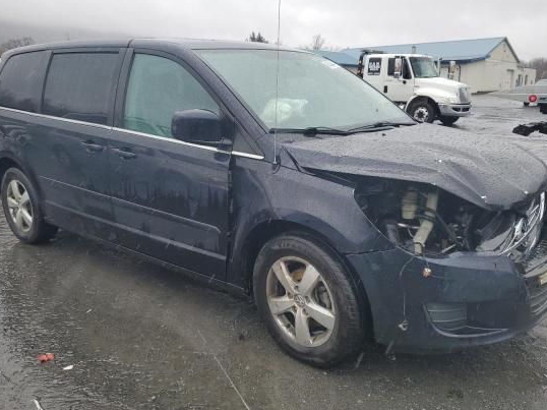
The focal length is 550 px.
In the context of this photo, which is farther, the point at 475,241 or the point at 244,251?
the point at 244,251

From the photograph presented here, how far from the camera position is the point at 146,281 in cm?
424

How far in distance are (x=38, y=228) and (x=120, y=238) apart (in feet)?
4.20

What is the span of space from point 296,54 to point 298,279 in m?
2.00

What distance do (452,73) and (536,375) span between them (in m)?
19.1

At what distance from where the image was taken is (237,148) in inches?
124

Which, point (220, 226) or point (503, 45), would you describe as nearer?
point (220, 226)

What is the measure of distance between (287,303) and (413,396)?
2.66 feet

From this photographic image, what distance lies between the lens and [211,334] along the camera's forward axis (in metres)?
3.43

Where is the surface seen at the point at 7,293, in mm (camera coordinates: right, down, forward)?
(-1969, 655, 4008)

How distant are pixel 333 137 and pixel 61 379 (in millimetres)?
2045

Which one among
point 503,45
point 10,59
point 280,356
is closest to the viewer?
point 280,356

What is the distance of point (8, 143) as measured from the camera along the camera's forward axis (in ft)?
15.6

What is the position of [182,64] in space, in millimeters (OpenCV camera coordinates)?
(-583, -899, 3490)

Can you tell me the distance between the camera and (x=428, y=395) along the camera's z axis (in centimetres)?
283

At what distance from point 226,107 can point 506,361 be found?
2184 millimetres

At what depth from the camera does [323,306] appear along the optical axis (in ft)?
9.72

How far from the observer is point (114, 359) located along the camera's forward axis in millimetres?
3140

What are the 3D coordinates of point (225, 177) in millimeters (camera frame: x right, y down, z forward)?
(-283, -161, 3188)

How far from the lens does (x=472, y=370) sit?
3049 mm

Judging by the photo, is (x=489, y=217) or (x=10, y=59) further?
(x=10, y=59)

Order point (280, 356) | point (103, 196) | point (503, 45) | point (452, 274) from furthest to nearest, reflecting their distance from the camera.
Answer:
point (503, 45) → point (103, 196) → point (280, 356) → point (452, 274)

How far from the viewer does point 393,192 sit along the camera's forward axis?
9.03 feet
